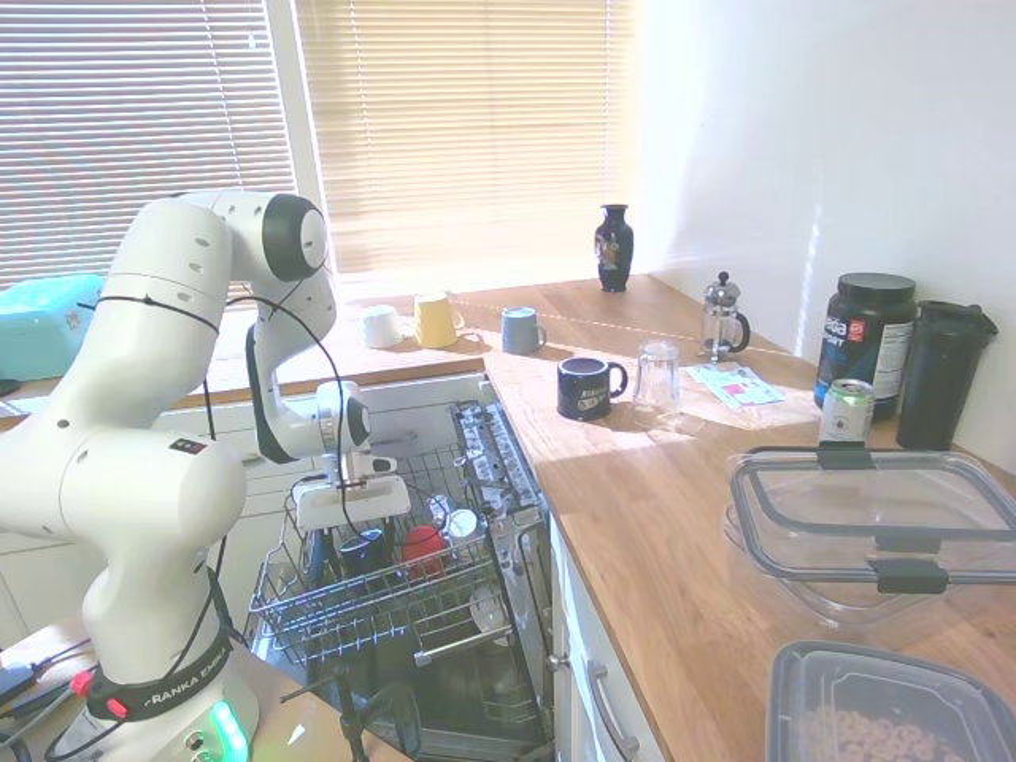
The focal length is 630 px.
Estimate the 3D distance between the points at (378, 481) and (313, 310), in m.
0.379
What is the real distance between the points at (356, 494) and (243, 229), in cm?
56.4
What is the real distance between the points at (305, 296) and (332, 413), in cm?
23.7
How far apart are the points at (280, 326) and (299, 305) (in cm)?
4.8
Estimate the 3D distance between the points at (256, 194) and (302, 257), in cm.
9.5
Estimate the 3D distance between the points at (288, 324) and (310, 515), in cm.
39.2
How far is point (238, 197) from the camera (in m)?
0.723
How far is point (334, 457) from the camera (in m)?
1.104
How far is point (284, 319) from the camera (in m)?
0.873
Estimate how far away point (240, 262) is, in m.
0.725
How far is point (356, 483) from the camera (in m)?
1.124
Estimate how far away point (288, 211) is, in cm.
70.8
